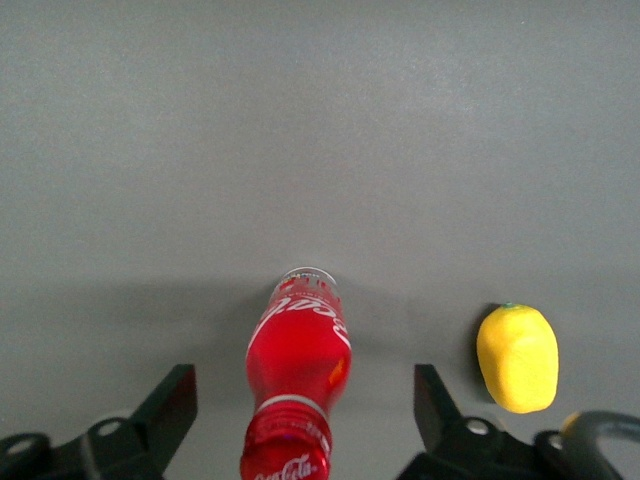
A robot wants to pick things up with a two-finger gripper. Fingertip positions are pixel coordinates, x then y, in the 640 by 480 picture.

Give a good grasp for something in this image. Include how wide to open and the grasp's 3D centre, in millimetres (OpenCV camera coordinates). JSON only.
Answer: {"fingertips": [[461, 340], [558, 340]], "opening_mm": 77, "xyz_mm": [144, 78, 296]}

